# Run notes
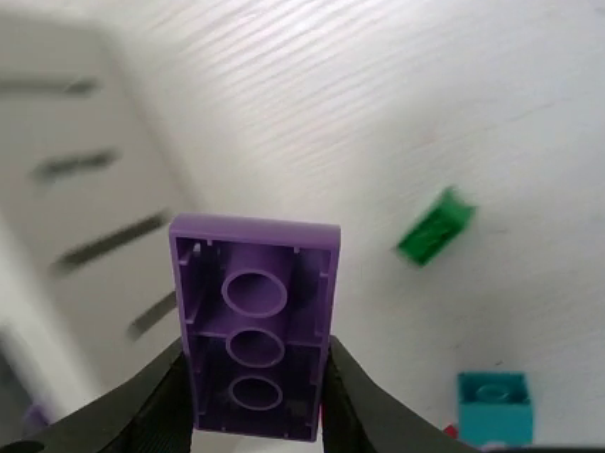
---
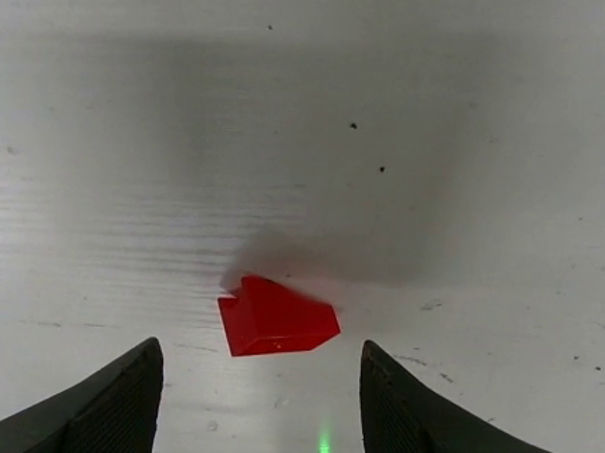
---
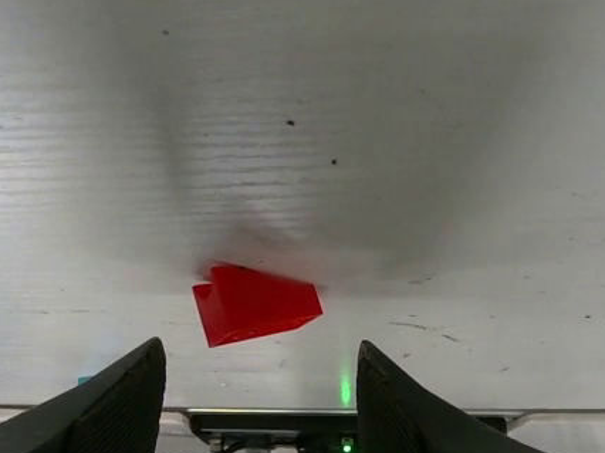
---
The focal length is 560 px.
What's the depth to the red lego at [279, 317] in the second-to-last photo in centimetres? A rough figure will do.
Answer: 16 cm
